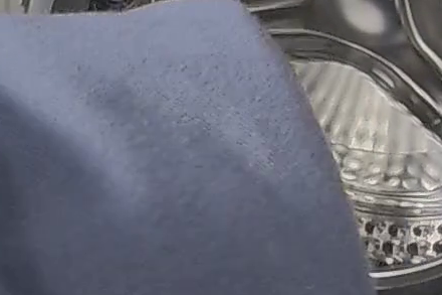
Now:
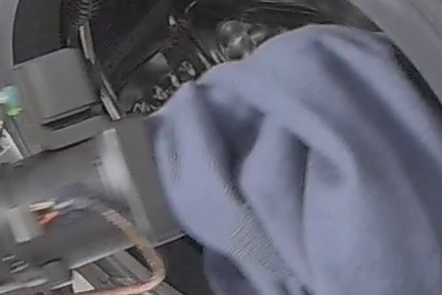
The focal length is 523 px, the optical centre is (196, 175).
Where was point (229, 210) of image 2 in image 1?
moved
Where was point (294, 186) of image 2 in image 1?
moved
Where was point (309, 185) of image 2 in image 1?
moved
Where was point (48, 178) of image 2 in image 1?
moved
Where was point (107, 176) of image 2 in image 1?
moved
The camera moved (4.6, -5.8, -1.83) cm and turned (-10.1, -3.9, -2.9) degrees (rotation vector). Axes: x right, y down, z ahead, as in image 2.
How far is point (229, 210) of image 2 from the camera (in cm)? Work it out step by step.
Match in image 1: it moved, so can't triangulate
Depth by eye: about 18.3 cm
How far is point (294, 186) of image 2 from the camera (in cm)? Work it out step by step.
Match in image 1: it moved, so can't triangulate
Depth by eye: about 17.4 cm
